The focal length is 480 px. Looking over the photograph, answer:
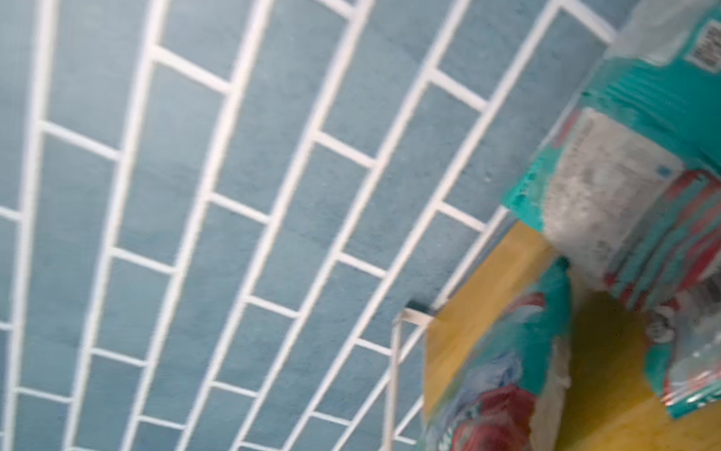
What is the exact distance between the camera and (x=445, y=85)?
0.274m

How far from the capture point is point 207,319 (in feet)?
1.229

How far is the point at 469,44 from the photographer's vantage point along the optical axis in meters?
0.262

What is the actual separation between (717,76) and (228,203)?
0.877 ft

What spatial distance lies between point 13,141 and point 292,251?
6.01 inches

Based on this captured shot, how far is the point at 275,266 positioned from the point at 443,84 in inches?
6.30

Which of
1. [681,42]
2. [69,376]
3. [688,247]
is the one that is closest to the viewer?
[688,247]

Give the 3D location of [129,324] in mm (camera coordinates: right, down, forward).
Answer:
(-158, 69, 379)

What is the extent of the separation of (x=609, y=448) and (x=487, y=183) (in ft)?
0.597

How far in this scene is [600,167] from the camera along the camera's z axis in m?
0.152

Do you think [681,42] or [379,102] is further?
[379,102]

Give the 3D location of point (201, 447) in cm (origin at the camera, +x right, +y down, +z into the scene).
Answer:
(-13.9, 19.0, 45.5)

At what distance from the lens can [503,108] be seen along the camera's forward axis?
27.7cm

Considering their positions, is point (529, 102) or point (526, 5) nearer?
point (526, 5)

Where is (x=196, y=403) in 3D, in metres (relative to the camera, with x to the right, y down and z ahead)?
(-0.132, 0.141, 0.424)

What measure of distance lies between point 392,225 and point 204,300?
0.144 metres

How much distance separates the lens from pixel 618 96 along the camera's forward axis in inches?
6.23

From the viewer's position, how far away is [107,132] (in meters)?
0.305

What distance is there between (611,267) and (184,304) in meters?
0.307

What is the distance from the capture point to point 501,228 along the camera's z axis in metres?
0.318

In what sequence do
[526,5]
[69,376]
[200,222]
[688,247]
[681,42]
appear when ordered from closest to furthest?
[688,247] < [681,42] < [526,5] < [200,222] < [69,376]

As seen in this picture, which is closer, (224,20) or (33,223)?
(224,20)

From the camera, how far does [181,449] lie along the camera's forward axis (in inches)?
18.02
